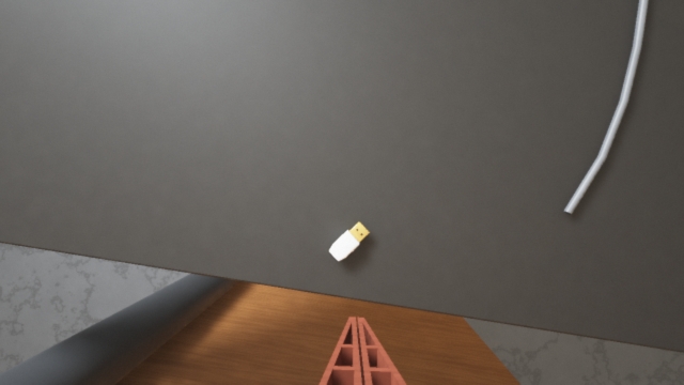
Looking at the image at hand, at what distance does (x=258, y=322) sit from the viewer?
2.482 feet

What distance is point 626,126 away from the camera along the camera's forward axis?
0.266m

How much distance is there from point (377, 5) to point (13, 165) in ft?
1.129

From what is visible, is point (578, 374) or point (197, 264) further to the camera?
point (578, 374)

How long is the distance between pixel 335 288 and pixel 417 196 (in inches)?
4.12

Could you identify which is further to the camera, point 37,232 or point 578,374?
point 578,374

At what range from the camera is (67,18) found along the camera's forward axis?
0.279 meters

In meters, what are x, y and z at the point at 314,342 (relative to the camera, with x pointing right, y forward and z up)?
(-0.059, 0.701, -0.326)

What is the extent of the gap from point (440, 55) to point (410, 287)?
196 mm

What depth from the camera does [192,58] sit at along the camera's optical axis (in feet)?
0.907

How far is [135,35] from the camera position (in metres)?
0.278

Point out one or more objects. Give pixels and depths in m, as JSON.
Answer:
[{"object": "USB stick", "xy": [348, 242], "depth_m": 0.265}]

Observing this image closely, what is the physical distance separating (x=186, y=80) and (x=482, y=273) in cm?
30.0

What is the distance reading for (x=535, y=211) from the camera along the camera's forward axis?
26.9cm

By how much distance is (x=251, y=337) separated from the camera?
2.240 feet

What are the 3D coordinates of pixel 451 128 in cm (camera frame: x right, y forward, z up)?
(9.2, 27.0, 5.3)

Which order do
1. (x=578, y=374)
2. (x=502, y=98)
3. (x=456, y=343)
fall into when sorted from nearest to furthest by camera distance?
1. (x=502, y=98)
2. (x=456, y=343)
3. (x=578, y=374)

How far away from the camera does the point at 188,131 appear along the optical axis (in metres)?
0.277
